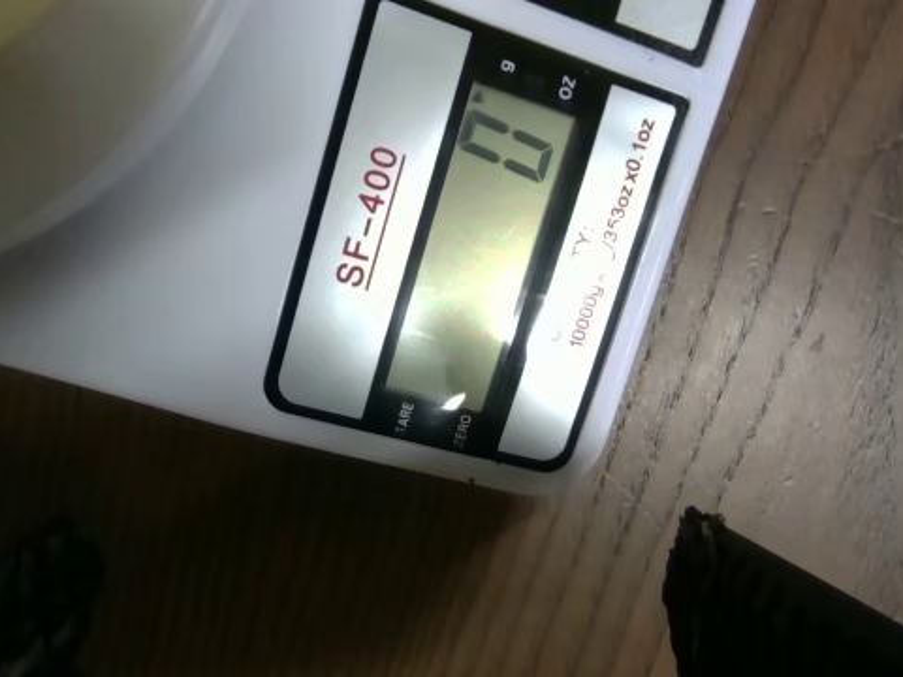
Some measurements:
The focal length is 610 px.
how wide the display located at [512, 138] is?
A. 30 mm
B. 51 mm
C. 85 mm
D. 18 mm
D
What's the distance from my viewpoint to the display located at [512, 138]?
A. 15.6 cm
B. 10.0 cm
B
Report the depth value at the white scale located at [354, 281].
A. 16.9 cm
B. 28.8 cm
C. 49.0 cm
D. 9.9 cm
D
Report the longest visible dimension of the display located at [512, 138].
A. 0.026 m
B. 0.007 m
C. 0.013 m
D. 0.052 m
D
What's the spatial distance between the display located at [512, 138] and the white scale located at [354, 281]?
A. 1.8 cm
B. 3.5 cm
B
